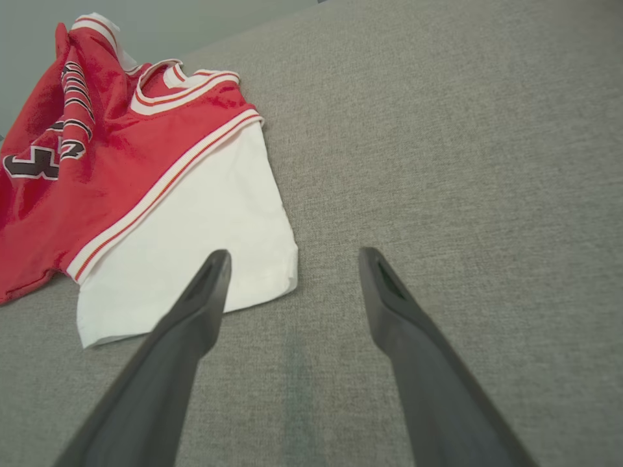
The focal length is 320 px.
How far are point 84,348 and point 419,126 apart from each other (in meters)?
0.23

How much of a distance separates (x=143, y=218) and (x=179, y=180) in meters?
0.04

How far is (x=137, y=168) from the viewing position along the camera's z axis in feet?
0.77

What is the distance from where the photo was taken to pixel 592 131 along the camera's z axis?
0.15 m

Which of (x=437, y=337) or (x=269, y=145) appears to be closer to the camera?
(x=437, y=337)

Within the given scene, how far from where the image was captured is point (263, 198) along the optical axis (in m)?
0.18

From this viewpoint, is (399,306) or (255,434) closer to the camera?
(399,306)

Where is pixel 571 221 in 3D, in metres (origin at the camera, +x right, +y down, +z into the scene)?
(0.107, -0.005, 0.138)

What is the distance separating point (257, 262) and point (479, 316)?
0.10m

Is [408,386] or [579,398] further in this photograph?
[579,398]

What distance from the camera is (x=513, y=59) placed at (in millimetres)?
191

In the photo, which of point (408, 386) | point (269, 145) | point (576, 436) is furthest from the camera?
point (269, 145)

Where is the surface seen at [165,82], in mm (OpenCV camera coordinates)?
(-153, -159, 317)

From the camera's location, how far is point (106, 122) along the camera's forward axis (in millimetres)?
272

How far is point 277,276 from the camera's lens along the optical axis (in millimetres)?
157

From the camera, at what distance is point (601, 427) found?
0.11 metres

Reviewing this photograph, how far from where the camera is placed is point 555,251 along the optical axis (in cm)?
13.5

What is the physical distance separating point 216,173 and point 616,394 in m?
0.21

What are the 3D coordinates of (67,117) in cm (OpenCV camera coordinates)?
(-20.8, -9.9, 24.9)

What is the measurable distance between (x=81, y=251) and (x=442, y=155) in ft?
0.73

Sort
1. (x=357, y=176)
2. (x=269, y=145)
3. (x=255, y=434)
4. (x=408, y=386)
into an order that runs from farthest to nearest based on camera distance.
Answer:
(x=269, y=145) → (x=357, y=176) → (x=255, y=434) → (x=408, y=386)

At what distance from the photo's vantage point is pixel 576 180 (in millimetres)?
146

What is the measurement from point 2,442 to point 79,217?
14.6 centimetres
